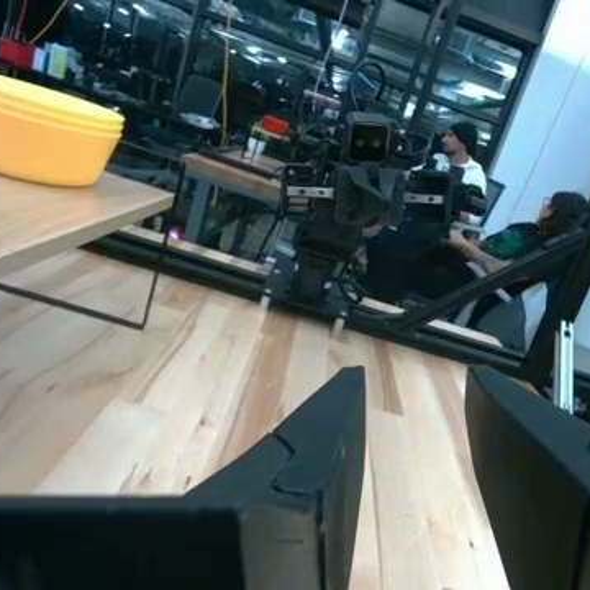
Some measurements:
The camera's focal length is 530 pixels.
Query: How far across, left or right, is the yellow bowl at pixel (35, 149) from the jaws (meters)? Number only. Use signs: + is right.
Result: -0.248
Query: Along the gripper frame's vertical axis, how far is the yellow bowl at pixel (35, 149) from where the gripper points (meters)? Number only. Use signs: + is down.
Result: -0.029
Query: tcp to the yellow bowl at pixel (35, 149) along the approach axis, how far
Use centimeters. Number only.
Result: 28.7
